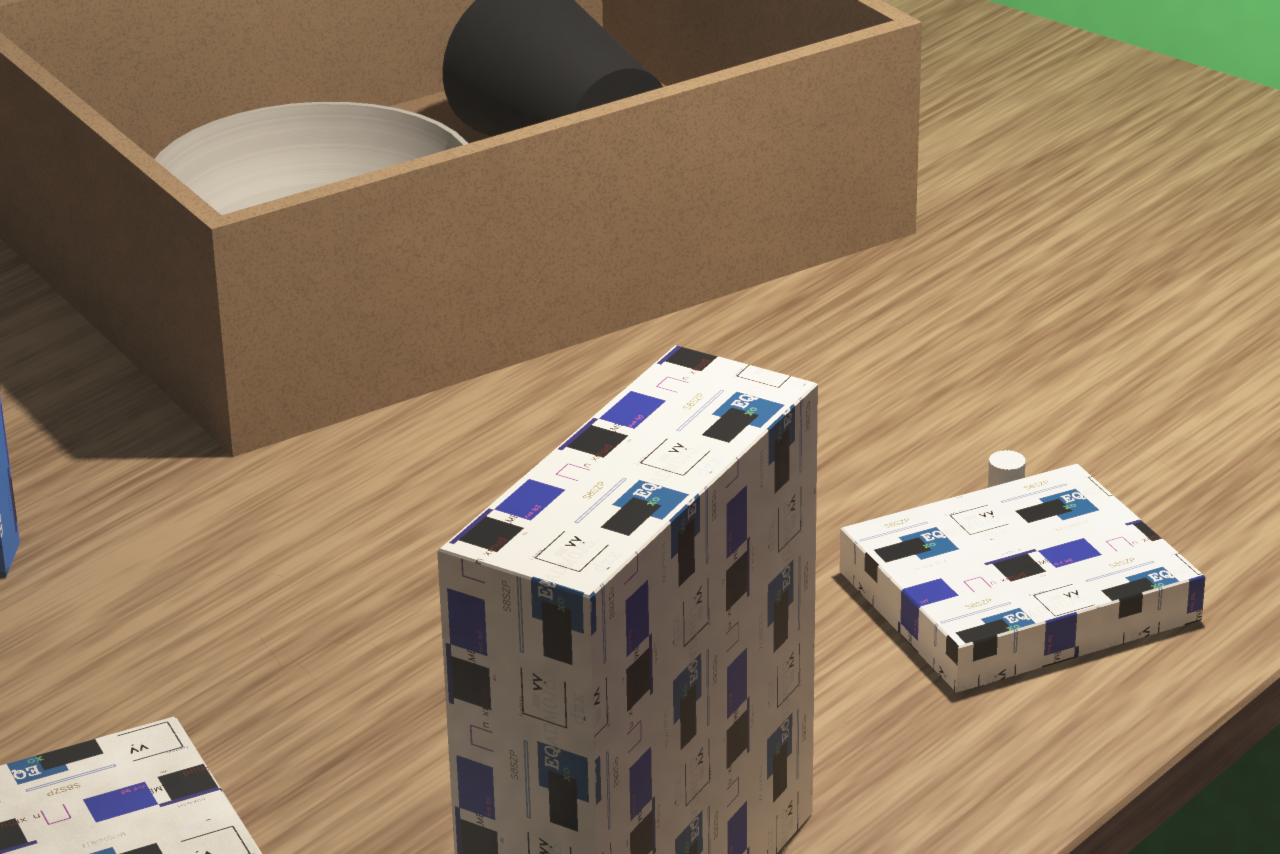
Prompt: Say whether the box at column 1020, row 576 is located less than 0.7 m from the camera that shot this.
Response: No.

Prompt: Distance of the cup at column 534, row 64 from the lens? Give it in metres.
Response: 1.74

Prompt: In this picture, how far from the camera is pixel column 759, row 517? Give it in metres.
Response: 1.19

Prompt: How far off is pixel column 415, row 379 from whoever took this picture? Give it in metres.
Response: 1.59

Prompt: Please report the distance between the lens and pixel column 775, row 232. Give it in metres.
Response: 1.67

Prompt: Range to pixel column 687, row 345? Give it in metres.
Response: 1.63

Prompt: does pixel column 245, row 42 sit further than 0.8 m away from the lens
Response: Yes.

Prompt: I want to know how far pixel column 472, row 555 is from the camera. Give it in metres.
Response: 1.11

